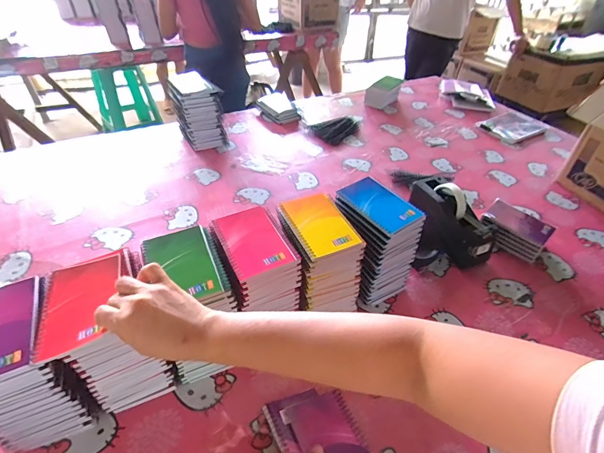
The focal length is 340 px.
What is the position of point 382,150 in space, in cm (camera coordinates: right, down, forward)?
(24.9, -23.3, 104.1)

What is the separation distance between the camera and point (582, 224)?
2.604ft

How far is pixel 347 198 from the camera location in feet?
1.90

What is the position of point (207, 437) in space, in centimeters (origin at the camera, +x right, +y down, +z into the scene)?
(-12.5, 28.2, 46.8)

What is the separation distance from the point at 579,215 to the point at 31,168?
143.5 cm

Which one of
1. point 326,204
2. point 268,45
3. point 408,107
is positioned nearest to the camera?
point 326,204

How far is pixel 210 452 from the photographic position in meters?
0.46

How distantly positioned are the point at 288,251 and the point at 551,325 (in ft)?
1.62

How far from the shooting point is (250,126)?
113.9cm

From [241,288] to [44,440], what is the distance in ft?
1.03

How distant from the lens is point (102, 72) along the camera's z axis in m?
2.34

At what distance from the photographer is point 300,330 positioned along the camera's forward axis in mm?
332

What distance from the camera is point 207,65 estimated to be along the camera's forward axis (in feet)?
5.71

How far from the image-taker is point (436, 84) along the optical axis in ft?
4.80

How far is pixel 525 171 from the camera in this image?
0.97 metres

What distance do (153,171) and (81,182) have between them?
0.558ft

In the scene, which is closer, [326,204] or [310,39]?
[326,204]

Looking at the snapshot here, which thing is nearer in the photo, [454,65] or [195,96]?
[195,96]

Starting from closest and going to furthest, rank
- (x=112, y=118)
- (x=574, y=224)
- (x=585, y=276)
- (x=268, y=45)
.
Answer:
(x=585, y=276)
(x=574, y=224)
(x=268, y=45)
(x=112, y=118)

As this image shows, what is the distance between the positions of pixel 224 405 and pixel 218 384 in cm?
3.3

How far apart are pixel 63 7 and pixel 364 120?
2056mm

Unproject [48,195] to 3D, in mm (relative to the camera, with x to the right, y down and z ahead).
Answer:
(-599, -74, 853)

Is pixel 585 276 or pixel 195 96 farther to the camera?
pixel 195 96
